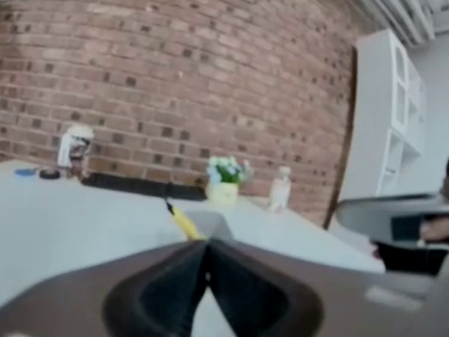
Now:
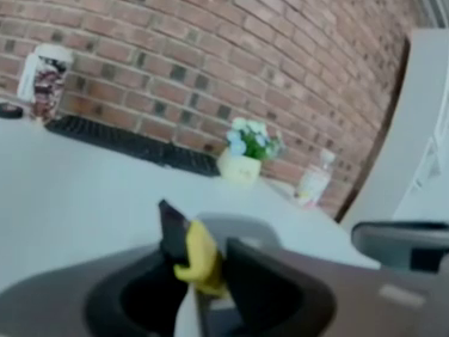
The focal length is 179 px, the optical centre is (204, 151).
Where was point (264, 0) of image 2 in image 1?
[220, 65]
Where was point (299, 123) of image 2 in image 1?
[266, 149]
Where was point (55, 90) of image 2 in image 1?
[85, 157]
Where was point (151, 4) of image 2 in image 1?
[140, 86]
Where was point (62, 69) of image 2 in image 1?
[88, 143]
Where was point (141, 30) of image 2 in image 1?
[136, 106]
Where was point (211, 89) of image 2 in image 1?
[193, 138]
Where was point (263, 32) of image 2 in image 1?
[223, 90]
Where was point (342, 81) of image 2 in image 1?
[296, 107]
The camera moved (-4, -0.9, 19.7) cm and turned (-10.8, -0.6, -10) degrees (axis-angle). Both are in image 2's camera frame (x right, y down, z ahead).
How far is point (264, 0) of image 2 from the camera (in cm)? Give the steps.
Match in image 1: (220, 65)
Lens distortion: too large to triangulate
Depth by eye ≈ 45.4 cm
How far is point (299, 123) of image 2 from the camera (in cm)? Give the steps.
Match in image 1: (266, 149)
Lens distortion: too large to triangulate
Depth by eye ≈ 63.3 cm
